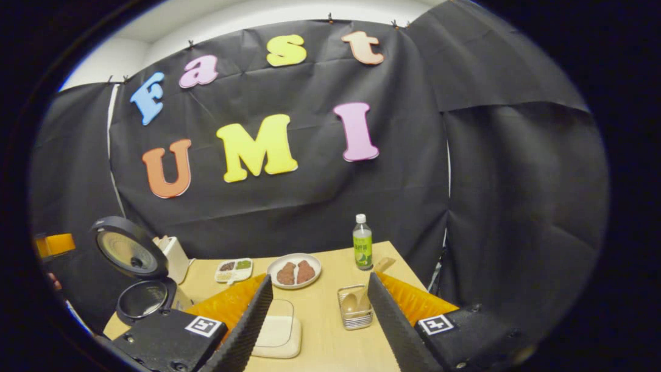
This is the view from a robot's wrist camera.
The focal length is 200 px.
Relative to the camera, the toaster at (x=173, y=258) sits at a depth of 52.9 cm.
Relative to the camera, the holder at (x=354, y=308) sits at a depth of 35.1 cm.
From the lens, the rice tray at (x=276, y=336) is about 30.5 cm away.
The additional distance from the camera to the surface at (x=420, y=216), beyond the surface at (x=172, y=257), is 39.1 cm.
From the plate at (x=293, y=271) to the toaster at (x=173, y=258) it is 50.1 cm.
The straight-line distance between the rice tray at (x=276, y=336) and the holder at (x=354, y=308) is 20.0 cm.
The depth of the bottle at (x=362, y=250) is 60.2 cm.
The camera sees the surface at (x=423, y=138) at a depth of 88.6 cm.
